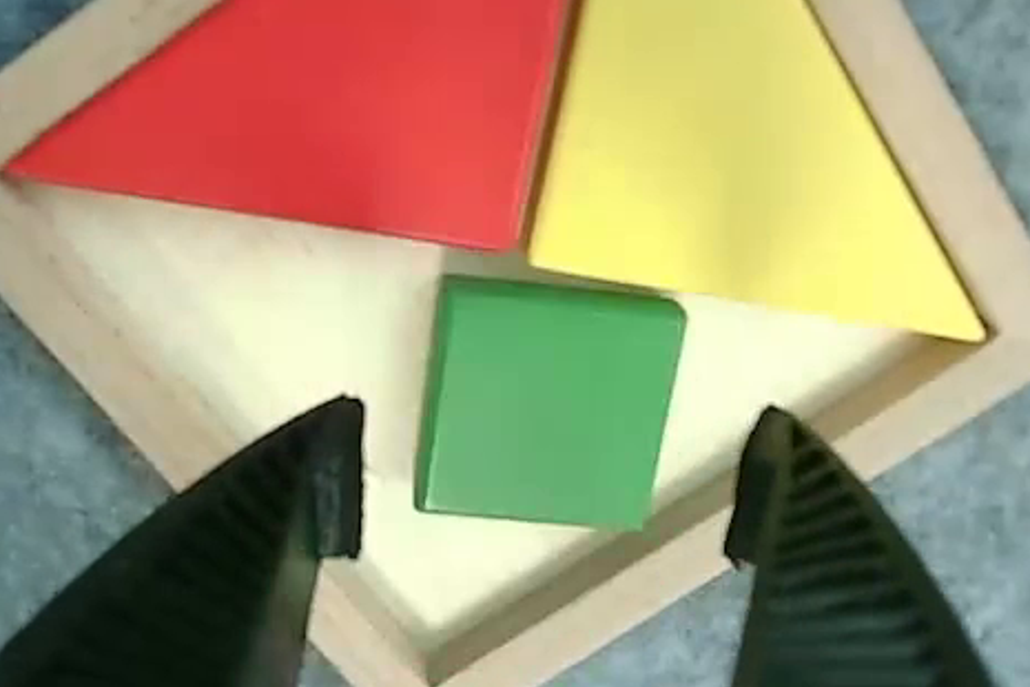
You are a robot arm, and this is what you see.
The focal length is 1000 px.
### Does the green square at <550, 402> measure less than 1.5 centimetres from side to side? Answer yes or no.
No.

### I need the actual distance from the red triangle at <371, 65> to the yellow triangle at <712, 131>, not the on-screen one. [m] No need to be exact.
~0.05 metres.

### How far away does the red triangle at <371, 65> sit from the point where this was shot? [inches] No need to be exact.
~5 inches.

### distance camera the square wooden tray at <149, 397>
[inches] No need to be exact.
~6 inches.

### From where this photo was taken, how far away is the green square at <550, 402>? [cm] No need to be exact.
~14 centimetres.

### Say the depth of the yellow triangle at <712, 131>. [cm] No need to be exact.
~13 centimetres.

